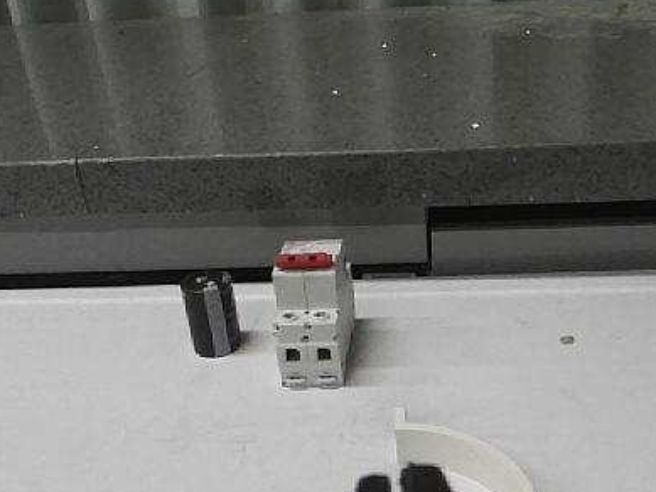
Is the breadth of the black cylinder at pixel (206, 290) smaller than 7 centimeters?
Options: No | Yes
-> Yes
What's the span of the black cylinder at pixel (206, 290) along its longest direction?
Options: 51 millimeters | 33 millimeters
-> 51 millimeters
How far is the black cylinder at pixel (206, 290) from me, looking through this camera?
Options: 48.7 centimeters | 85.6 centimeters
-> 48.7 centimeters
